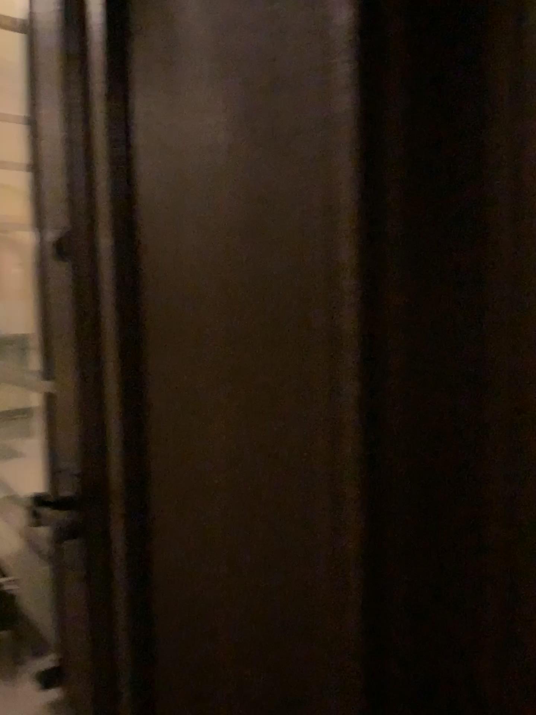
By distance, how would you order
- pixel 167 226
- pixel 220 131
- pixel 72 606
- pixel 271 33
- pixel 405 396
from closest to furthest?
1. pixel 405 396
2. pixel 271 33
3. pixel 220 131
4. pixel 167 226
5. pixel 72 606

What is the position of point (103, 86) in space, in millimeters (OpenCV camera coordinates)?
(-235, -377, 854)

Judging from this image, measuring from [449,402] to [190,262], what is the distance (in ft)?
1.27

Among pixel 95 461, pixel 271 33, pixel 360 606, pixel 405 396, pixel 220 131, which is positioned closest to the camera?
pixel 405 396

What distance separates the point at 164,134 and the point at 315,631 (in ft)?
2.05

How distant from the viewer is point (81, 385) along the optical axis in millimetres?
1006

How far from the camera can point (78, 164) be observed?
37.6 inches

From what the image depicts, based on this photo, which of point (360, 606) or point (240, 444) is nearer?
point (360, 606)

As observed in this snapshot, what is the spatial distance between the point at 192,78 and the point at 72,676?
1.04 meters

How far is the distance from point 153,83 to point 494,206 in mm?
519

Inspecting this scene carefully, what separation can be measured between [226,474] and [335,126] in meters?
0.42

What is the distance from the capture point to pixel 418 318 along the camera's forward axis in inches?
20.5

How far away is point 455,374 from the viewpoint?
0.49m

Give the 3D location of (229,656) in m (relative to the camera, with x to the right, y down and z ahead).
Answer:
(-0.05, 0.38, 0.75)

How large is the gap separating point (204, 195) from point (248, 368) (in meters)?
0.22

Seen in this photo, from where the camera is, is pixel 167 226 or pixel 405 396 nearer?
pixel 405 396

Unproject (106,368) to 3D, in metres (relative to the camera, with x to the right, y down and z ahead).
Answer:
(-0.24, 0.03, 0.88)

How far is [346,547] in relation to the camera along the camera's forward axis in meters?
0.59

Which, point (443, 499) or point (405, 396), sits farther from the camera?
point (405, 396)

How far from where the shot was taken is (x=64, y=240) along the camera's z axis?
1008 millimetres

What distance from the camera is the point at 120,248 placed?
875mm

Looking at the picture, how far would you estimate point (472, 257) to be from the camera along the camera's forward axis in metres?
0.47

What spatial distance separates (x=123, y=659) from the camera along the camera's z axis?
0.92 m
